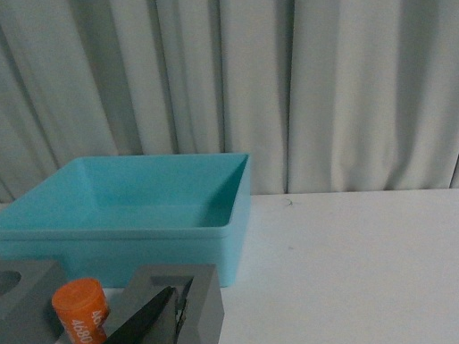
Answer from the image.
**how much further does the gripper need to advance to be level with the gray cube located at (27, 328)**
Roughly 182 mm ahead of the tips.

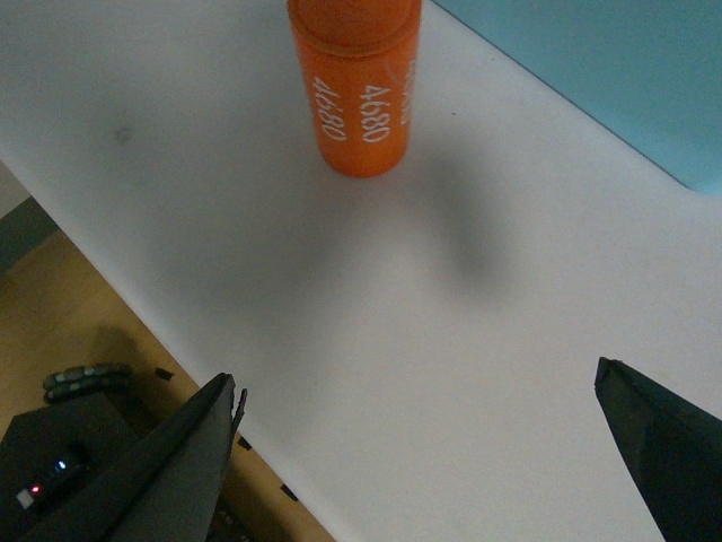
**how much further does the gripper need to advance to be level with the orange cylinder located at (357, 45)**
Roughly 94 mm ahead of the tips.

